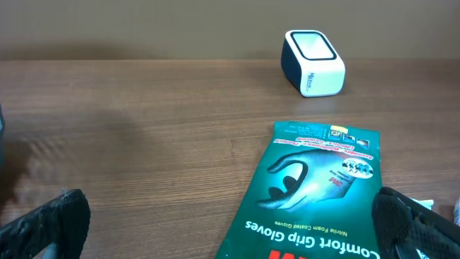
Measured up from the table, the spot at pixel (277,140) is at 2.0 cm.
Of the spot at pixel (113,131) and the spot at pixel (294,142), the spot at pixel (113,131) is lower.
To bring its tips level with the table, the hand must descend 16.4 cm.
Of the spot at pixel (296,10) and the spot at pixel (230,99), the spot at pixel (230,99) is lower.
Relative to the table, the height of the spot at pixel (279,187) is 2.1 cm.
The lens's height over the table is 24.4 cm.
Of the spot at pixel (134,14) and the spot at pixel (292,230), the spot at pixel (292,230) is lower.
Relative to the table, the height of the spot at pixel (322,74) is 4.6 cm.
